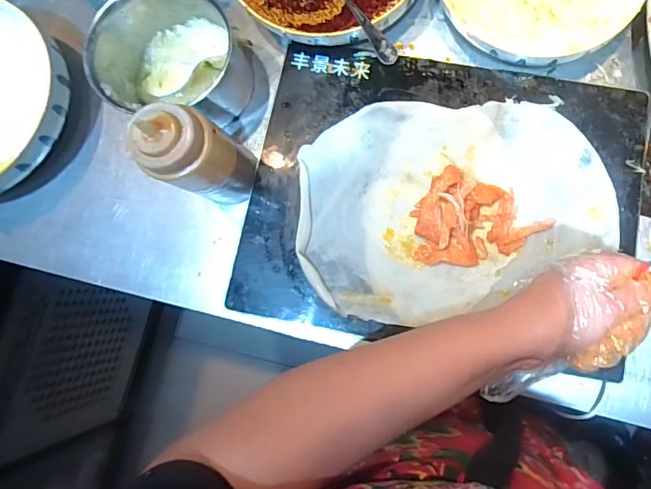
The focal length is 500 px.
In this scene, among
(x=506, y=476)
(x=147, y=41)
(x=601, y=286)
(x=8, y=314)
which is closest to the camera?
(x=601, y=286)

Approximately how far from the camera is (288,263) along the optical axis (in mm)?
546

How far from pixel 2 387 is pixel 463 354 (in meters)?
0.831

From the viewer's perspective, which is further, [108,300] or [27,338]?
[108,300]

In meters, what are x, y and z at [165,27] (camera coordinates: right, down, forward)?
(-0.178, -0.250, 0.589)

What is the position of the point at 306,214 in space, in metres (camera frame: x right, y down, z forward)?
(-0.016, -0.033, 0.533)

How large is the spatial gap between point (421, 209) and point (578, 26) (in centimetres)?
25.4

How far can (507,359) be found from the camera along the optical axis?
323 mm

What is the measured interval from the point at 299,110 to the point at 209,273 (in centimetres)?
20.3

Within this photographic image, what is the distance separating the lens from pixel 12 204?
632mm

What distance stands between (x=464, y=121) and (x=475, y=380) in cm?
28.0

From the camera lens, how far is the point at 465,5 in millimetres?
479

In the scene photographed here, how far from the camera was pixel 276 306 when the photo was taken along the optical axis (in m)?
0.543

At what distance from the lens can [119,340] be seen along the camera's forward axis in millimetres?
1159

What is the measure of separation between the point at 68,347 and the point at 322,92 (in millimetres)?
712

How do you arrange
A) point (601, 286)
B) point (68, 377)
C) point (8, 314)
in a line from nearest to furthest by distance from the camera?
point (601, 286) → point (8, 314) → point (68, 377)

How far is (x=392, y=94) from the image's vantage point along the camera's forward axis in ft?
1.732

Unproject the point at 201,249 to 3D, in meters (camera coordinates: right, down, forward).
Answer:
(-0.129, 0.001, 0.588)

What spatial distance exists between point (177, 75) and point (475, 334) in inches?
17.59

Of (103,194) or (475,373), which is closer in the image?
(475,373)

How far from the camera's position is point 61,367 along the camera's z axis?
3.315 feet

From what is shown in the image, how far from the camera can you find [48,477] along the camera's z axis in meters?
1.106
